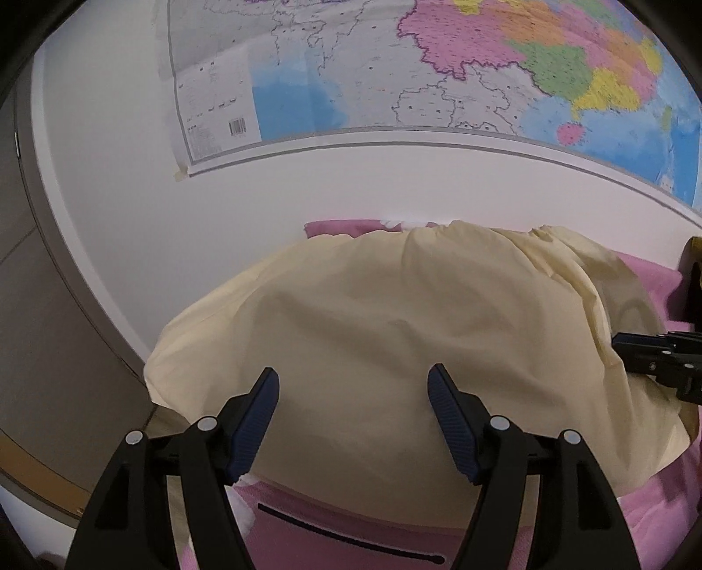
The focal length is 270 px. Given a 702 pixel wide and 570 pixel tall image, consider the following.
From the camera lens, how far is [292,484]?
121mm

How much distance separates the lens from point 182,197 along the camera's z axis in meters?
0.367

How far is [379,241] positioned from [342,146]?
0.426ft

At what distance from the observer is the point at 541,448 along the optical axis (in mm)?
62

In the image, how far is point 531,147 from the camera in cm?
20.4

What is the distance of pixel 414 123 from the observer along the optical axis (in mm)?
231

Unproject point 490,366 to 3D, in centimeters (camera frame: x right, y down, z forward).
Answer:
(7.0, 3.3, 11.9)

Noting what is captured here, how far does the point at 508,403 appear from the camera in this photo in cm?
10.4

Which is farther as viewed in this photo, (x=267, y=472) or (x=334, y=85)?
(x=334, y=85)

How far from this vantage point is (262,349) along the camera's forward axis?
0.570 feet

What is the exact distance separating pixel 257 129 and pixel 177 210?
0.231 metres

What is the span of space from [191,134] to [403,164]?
0.307m

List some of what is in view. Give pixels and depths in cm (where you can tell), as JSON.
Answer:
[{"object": "large pale yellow garment", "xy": [395, 325], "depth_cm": 15.3}, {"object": "pink bed", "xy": [650, 281]}, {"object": "large coloured map", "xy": [439, 66]}]

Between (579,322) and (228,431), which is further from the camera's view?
(579,322)

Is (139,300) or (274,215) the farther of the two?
(139,300)

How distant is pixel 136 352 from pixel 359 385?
1.160 meters

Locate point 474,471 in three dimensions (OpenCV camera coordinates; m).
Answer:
(0.036, 0.050, 0.061)

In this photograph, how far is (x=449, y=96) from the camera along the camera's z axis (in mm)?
200
